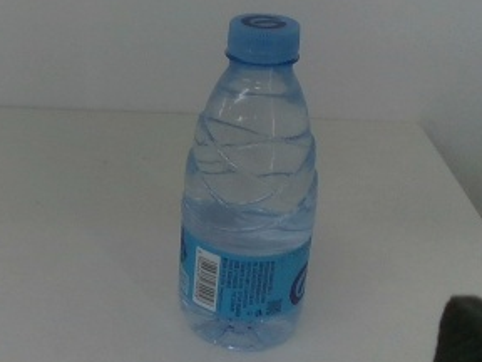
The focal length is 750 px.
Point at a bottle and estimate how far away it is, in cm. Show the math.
Location: (251, 160)
Edge pixels: (239, 349), (261, 15)
Apparent size = sqrt((261 - 239)**2 + (349 - 15)**2) = 335 px
Physical size ~ 16.4 cm
Depth = focal length * physical size / apparent size = 750 * 16.4 / 335 = 36.7 cm
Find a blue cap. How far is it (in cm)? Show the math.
Location: (261, 34)
Edge pixels: (228, 39), (298, 39)
Apparent size = 298 - 228 = 70 px
Physical size ~ 3.0 cm
Depth = focal length * physical size / apparent size = 750 * 3.0 / 70 = 32.1 cm
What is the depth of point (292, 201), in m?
0.35
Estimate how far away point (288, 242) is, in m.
0.36
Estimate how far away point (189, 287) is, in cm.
37.6
